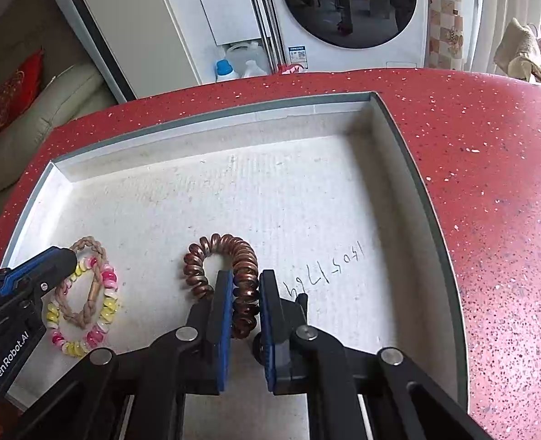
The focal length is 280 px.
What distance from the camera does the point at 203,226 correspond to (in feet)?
0.568

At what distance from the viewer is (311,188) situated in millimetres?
175

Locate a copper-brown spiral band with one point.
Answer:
[224, 249]

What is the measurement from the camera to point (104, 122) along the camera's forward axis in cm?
29.6

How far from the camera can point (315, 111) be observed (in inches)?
7.19

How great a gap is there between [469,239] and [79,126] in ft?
1.464

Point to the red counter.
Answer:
[502,181]

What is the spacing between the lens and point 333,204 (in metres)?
0.165

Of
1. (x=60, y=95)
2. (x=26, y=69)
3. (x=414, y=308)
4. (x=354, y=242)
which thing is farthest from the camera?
(x=26, y=69)

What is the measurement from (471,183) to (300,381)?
0.577ft

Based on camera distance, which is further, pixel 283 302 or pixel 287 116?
pixel 287 116

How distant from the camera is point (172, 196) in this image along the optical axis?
0.631 ft

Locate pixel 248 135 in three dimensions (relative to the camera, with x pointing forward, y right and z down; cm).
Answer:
(19.9, -1.6, -6.2)

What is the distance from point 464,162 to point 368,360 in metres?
0.171

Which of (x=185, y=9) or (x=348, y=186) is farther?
(x=185, y=9)

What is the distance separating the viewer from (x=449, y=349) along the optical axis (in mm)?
90

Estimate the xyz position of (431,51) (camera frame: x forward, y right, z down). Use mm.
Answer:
(902, 722, -709)

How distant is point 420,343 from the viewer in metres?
0.112

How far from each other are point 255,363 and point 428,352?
8.4 cm

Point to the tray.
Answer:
(410, 153)
